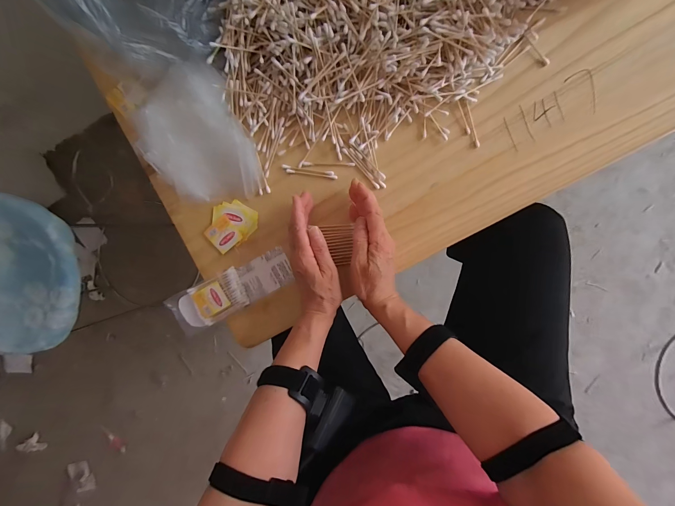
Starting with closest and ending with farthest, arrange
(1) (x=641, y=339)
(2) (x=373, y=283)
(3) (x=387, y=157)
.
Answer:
(2) (x=373, y=283)
(3) (x=387, y=157)
(1) (x=641, y=339)

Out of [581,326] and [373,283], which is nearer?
[373,283]

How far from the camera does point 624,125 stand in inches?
14.89

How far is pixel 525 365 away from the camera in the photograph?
373 millimetres

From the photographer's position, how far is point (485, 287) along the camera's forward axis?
433mm

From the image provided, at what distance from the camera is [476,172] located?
39.8 centimetres

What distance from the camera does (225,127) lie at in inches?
15.53

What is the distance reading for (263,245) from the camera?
1.424ft

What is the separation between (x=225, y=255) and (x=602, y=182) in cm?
98.2

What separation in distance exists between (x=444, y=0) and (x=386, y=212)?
248 mm

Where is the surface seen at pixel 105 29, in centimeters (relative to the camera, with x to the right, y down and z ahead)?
(-23.8, -23.0, 31.1)

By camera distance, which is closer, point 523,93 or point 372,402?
point 523,93

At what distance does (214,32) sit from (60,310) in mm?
540

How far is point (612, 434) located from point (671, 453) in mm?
149

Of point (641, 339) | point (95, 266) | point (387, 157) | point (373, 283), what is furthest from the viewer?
point (95, 266)

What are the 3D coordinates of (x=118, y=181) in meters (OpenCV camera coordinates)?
(-0.667, -0.218, 0.922)

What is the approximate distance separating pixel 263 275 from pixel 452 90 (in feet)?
1.16

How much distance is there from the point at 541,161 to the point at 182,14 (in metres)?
0.47

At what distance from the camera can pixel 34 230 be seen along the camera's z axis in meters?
0.54

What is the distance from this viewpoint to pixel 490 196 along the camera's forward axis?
400 millimetres

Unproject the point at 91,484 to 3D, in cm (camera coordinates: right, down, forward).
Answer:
(-83.6, 78.4, 102.6)

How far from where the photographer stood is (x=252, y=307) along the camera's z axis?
1.427ft

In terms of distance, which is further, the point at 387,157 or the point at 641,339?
the point at 641,339
